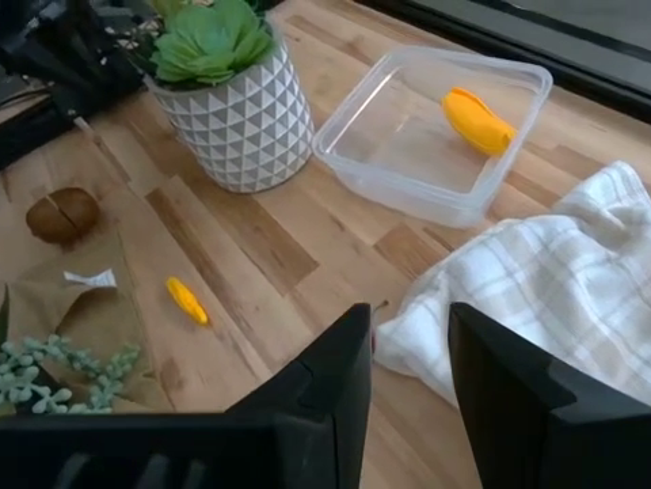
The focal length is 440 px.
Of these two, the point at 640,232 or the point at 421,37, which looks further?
the point at 421,37

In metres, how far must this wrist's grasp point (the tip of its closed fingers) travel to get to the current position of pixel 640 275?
0.26

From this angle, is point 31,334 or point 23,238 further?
point 23,238

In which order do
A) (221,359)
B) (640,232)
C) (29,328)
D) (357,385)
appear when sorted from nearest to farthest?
(357,385) → (640,232) → (221,359) → (29,328)

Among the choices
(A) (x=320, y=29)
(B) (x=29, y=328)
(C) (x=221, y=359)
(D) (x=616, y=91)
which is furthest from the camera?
(A) (x=320, y=29)

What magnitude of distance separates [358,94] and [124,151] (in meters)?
0.32

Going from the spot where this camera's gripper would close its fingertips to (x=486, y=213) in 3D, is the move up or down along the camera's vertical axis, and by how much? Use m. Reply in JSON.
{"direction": "up", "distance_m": 0.046}

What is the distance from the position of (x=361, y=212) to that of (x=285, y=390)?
1.179ft

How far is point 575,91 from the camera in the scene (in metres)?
0.43

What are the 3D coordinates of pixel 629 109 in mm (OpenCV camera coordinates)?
(296, -131, 395)

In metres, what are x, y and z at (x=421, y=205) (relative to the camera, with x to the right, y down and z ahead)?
(0.081, -0.033, 0.364)

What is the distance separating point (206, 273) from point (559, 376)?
1.279 feet

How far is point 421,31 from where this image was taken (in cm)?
56.5

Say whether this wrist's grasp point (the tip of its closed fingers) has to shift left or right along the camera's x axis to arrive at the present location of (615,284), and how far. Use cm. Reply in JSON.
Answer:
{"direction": "right", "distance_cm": 17.8}

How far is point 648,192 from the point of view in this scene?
1.134 feet

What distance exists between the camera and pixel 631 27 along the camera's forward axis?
1.75 metres

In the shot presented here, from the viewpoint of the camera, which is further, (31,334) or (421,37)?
(421,37)

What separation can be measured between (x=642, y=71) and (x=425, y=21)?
1.56 m

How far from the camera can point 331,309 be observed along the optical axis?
0.37 metres

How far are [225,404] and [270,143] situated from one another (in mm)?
234

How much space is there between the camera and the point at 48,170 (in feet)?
1.94

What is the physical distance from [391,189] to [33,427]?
33.5 centimetres

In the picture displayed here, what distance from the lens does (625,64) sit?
1632 millimetres

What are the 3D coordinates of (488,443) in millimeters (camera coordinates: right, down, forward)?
(29, 36, 76)

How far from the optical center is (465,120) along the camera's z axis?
15.89 inches

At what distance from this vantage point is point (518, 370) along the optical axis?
0.07m

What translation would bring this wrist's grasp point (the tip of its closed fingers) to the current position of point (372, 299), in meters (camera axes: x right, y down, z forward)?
(0.017, 0.027, 0.256)
